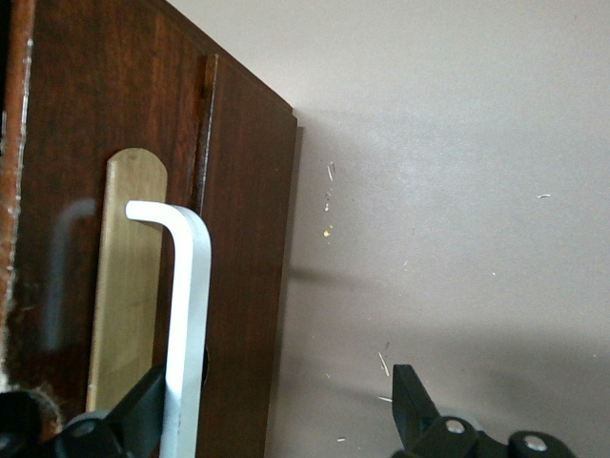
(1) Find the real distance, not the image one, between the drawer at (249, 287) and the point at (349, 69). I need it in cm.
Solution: 17.4
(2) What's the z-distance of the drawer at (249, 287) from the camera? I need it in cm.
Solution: 22.8
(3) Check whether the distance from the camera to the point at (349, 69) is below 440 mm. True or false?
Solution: true
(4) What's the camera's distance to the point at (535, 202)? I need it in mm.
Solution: 226
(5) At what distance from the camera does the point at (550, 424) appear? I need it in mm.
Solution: 221
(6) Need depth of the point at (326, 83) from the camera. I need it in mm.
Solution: 279
